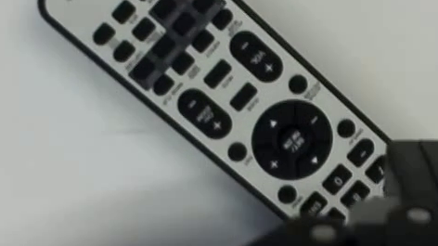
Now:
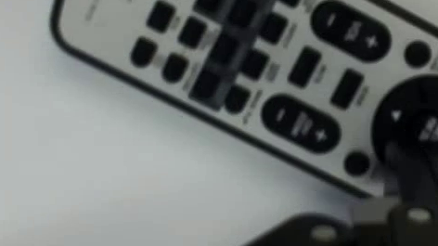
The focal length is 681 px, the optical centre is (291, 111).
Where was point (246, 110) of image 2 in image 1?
[168, 94]
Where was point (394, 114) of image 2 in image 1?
[272, 123]
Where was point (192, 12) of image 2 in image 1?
[147, 14]
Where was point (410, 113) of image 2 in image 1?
[283, 124]
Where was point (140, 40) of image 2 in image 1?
[103, 25]
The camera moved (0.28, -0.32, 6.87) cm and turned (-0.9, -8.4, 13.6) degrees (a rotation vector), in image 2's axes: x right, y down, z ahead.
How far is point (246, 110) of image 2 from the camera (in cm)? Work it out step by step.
Same point in image 1: (168, 94)
Lens distortion: small
Without the rotation = (168, 94) rotated by (0.9, 8.4, -13.6) degrees = (266, 101)
Disparity in x = 266 - 246 = 20 px
Pixels from centre = 266 - 291 = -25 px
Depth = (focal length * move right - pixels from centre * move ahead) / disparity = (681 * 0.28 - (-25) * 6.87) / 20 = (190.68 - (-171.75)) / 20 = 362.43 / 20 = 18.1 cm
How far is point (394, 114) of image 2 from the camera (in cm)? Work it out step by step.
Same point in image 1: (272, 123)
Lens distortion: small
Without the rotation = (272, 123) rotated by (0.9, 8.4, -13.6) degrees = (373, 105)
Disparity in x = 373 - 394 = -21 px
Pixels from centre = 373 - 291 = 82 px
Depth = (focal length * move right - pixels from centre * move ahead) / disparity = (681 * 0.28 - 82 * 6.87) / (-21) = (190.68 - 563.34) / (-21) = -372.66 / (-21) = 17.7 cm
